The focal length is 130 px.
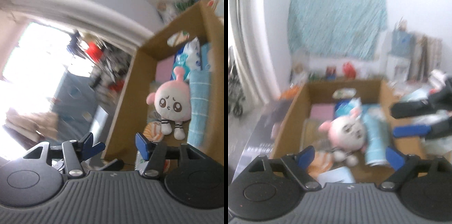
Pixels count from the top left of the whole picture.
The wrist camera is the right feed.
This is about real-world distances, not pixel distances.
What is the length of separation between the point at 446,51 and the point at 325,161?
2294mm

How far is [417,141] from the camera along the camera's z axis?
20.0cm

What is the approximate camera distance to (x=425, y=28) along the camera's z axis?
4.082 feet

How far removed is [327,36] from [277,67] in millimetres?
748

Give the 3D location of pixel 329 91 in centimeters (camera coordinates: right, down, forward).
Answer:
(-3.6, -7.4, 45.5)

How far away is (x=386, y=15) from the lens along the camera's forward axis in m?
1.280

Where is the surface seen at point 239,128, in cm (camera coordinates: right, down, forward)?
(-113.8, 16.9, 112.6)

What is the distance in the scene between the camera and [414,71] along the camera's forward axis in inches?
61.23

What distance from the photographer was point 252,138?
44.9 cm

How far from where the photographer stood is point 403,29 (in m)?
1.240

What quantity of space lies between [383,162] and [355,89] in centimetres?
27.0

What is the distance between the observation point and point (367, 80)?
0.426 meters

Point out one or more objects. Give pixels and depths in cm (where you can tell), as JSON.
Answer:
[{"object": "cardboard box", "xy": [289, 120], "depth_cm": 30.0}, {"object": "dark flat board", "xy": [261, 136], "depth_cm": 45.1}, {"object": "grey floor", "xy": [228, 142]}, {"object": "pink plush toy", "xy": [347, 133], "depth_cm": 29.8}, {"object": "teal cloth", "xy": [337, 25], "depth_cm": 140.7}, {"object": "light blue towel", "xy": [374, 136], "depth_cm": 31.0}]

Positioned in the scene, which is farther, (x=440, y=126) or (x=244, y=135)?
(x=244, y=135)

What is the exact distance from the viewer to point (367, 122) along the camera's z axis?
0.341m

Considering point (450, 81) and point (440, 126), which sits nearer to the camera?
point (450, 81)

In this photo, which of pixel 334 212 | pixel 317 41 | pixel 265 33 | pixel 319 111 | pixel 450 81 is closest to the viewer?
pixel 334 212

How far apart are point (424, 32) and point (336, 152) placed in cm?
198.8
